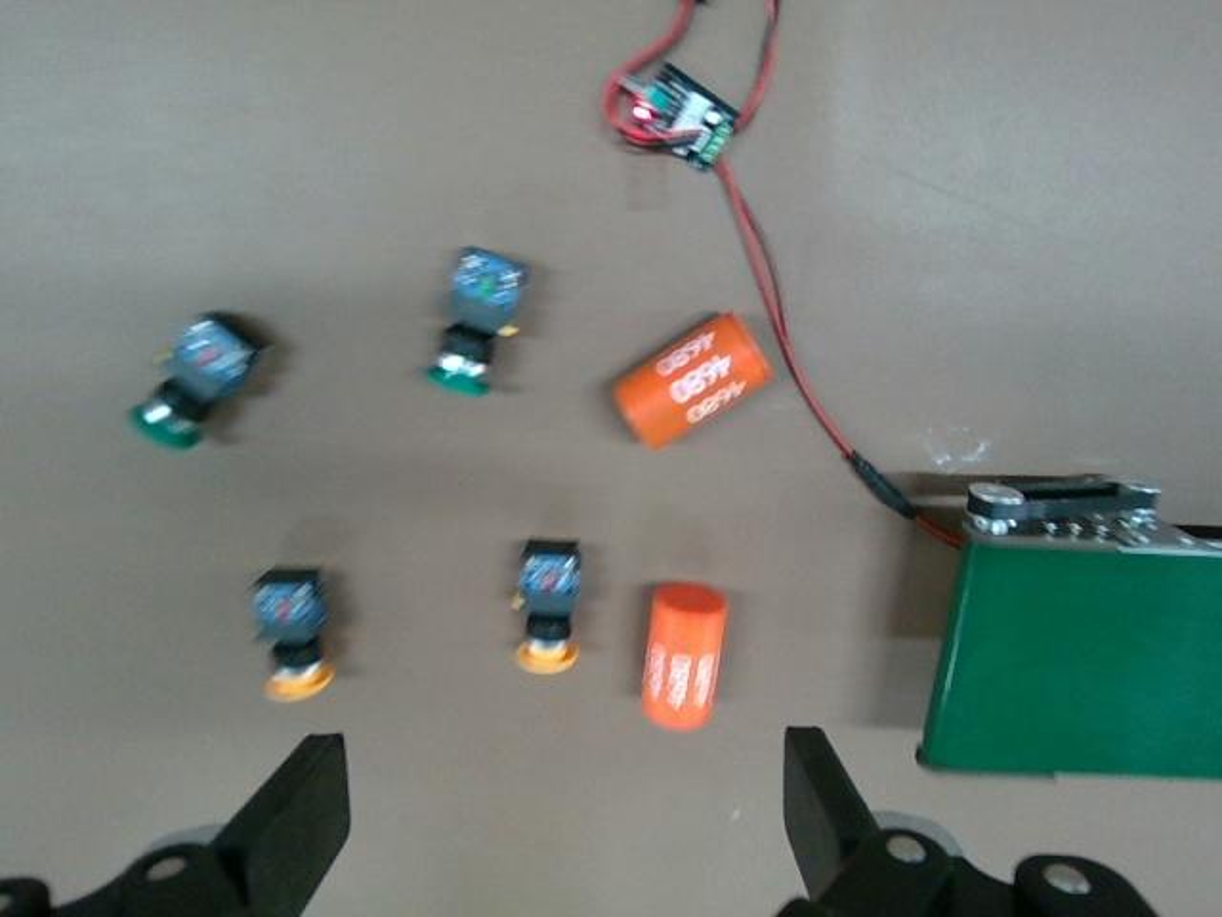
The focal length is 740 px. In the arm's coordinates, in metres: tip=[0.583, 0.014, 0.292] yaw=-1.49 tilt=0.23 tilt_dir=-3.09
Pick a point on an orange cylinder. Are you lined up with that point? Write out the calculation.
Orange cylinder: at (711, 367)
Where the gripper would land: (600, 413)
Offset right in the image ~ 0.061 m
Offset up in the image ~ 0.034 m
Image right, in the arm's axes = (cos(yaw), sin(yaw)) = (cos(-1.49), sin(-1.49)) = (0.081, -0.997)
Image up, in the arm's axes = (-sin(yaw), cos(yaw)) = (0.997, 0.081)
Move = offset right * image right + offset up * image up = 0.061 * (0.081, -0.997) + 0.034 * (0.997, 0.081) = (0.039, -0.058) m
New position = tip + move = (0.583, 0.014) + (0.039, -0.058) = (0.622, -0.044) m
Length of the move = sqrt(0.039**2 + (-0.058)**2) = 0.070 m
Lined up (within 0.02 m)? 0.070 >= 0.02, so no
